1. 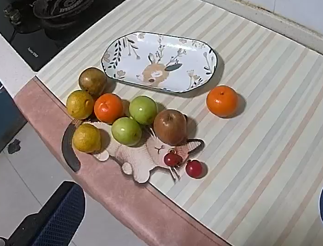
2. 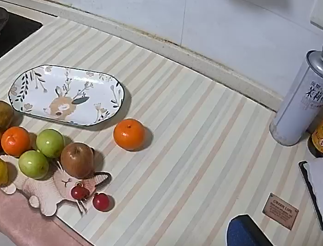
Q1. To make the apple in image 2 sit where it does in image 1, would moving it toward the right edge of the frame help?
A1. yes

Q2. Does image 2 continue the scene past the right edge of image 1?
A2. yes

